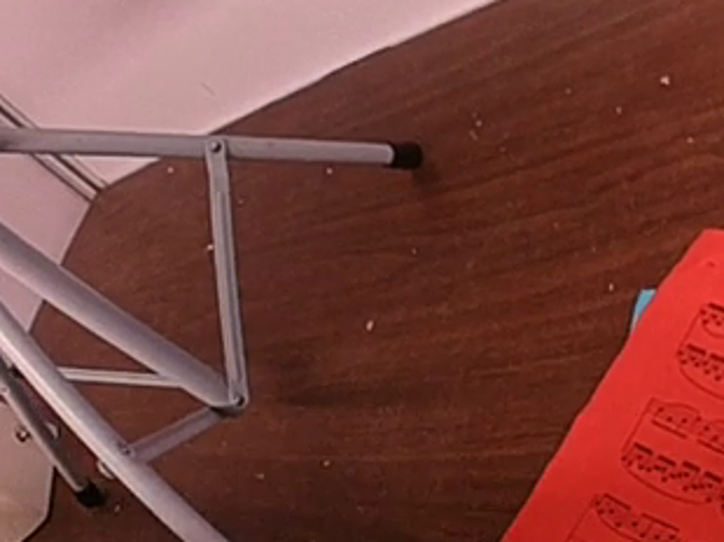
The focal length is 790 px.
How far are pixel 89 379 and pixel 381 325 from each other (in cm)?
35.3

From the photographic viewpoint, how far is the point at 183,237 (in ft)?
2.421

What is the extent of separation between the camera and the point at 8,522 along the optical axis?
24.49 inches

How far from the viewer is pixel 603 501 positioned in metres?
0.306

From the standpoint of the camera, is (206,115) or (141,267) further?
(206,115)

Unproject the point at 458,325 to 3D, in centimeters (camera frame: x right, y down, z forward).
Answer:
(5.2, 3.0, 42.7)

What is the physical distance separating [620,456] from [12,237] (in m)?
0.304

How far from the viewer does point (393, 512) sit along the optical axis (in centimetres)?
38.5

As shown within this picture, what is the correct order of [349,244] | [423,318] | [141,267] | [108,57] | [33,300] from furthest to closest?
[33,300] > [108,57] > [141,267] > [349,244] > [423,318]

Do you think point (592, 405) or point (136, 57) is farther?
point (136, 57)

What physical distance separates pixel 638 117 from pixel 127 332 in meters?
0.305

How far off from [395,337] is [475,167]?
12.2 centimetres

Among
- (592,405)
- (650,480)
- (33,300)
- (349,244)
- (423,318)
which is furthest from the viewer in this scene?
(33,300)

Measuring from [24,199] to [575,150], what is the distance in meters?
0.803

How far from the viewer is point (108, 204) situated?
3.113ft

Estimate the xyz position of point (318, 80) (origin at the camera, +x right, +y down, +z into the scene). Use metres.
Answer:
(-0.043, -0.177, 0.732)

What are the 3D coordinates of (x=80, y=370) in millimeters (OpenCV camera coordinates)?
(-266, 96, 717)

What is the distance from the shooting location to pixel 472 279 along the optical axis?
1.437 ft

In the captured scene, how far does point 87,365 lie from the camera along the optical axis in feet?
2.379

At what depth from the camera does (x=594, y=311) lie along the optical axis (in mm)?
368

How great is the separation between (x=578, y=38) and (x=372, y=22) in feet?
0.784

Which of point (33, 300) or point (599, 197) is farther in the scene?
point (33, 300)

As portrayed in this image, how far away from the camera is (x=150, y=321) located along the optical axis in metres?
0.682
